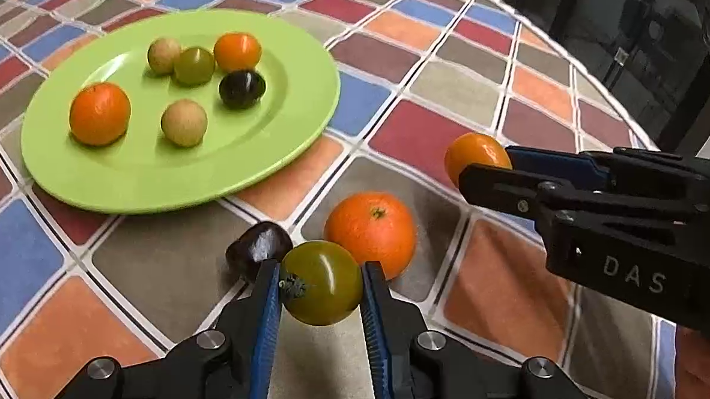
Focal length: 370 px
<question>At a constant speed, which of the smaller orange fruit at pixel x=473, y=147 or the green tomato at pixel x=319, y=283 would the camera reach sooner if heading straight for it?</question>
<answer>the green tomato</answer>
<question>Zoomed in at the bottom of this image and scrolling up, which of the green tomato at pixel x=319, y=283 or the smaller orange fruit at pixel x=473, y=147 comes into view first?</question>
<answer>the green tomato</answer>
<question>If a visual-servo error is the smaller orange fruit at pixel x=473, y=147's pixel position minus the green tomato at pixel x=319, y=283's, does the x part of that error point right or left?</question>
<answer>right</answer>
